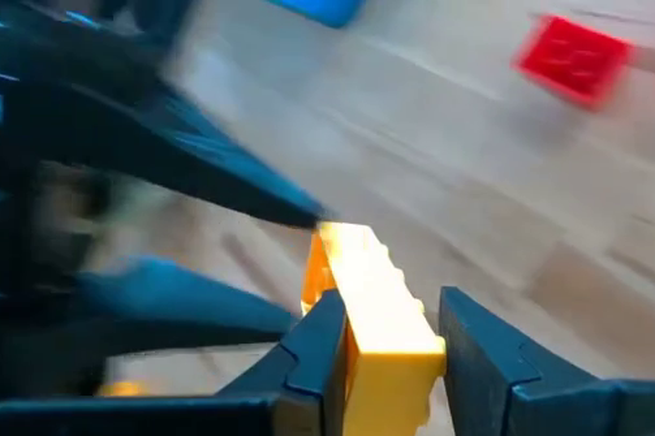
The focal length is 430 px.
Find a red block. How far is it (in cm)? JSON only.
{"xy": [572, 59], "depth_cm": 21.9}
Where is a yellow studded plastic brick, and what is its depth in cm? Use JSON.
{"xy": [396, 346], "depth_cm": 8.6}
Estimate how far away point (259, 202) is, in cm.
12.9
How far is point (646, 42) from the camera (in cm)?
22.1
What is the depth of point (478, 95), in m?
0.27
